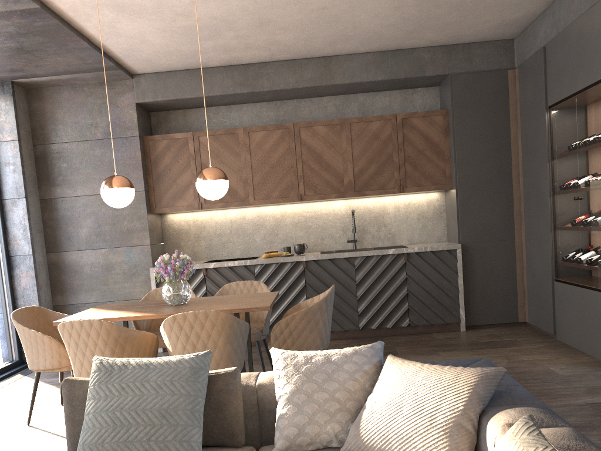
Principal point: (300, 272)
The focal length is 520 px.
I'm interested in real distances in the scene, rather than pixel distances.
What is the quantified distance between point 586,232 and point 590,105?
1.01m

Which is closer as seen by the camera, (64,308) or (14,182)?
(14,182)

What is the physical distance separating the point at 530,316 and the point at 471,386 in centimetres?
412

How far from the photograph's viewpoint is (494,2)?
4.46 meters

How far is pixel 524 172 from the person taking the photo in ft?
17.8

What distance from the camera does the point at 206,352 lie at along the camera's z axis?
2.21m

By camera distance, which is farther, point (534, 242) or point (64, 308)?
point (64, 308)

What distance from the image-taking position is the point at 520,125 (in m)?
5.41

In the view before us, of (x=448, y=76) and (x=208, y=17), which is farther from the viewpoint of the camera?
(x=448, y=76)

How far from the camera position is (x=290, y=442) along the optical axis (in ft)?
6.73

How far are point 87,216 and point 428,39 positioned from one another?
4.10m

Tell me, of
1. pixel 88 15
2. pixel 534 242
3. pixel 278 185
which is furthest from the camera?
pixel 278 185

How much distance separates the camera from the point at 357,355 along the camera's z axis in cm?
224

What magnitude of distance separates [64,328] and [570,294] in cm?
412

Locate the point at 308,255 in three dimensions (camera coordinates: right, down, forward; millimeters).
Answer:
(86, -188, 5629)

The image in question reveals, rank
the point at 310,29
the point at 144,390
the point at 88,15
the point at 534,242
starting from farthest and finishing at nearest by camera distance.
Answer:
1. the point at 534,242
2. the point at 310,29
3. the point at 88,15
4. the point at 144,390

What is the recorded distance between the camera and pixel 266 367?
4.80 metres

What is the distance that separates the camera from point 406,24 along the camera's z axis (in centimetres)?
482

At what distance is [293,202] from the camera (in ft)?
19.7

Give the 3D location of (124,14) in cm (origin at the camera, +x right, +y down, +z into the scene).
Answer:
(-140, -205, 411)

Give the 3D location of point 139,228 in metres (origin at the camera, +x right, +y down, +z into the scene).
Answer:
(-1.79, -0.49, 5.77)

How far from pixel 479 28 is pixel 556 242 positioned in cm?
221

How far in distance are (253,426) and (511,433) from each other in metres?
1.33
